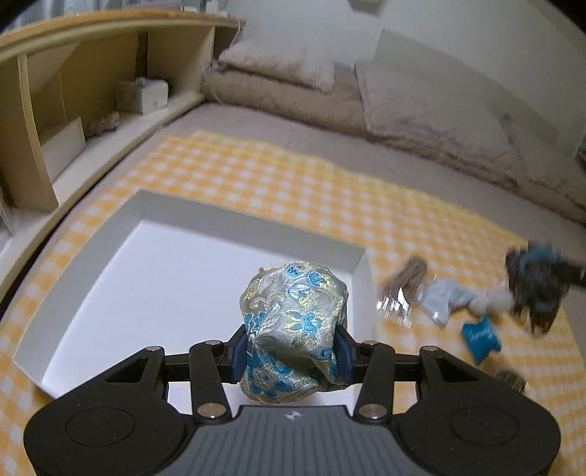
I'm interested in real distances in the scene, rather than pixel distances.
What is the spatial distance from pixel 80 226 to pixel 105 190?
0.098 meters

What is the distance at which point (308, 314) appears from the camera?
4.91 inches

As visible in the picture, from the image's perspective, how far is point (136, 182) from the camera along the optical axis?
39.3 centimetres

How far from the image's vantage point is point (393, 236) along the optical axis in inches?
17.90

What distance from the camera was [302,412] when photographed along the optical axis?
0.061 m

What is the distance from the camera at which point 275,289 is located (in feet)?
0.459

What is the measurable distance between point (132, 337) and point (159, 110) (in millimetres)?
640

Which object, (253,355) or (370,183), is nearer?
(253,355)

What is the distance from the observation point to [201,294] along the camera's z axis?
28.9 cm

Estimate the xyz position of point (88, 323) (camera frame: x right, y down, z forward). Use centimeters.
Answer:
(-21.3, 5.9, 22.1)

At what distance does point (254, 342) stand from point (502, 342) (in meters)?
0.408

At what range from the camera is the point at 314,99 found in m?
0.727

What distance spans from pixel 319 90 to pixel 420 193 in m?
0.476

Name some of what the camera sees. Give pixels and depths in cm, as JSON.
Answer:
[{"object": "brocade pouch", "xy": [293, 322], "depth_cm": 12.1}, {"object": "white box", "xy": [110, 264], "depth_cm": 27.5}]

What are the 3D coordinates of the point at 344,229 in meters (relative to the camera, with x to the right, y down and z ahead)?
(0.083, -0.062, 0.443)

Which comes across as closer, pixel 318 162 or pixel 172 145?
pixel 172 145

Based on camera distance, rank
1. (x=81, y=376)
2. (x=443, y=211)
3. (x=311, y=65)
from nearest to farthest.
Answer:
(x=81, y=376) → (x=443, y=211) → (x=311, y=65)

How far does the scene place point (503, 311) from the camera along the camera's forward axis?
12.85 inches
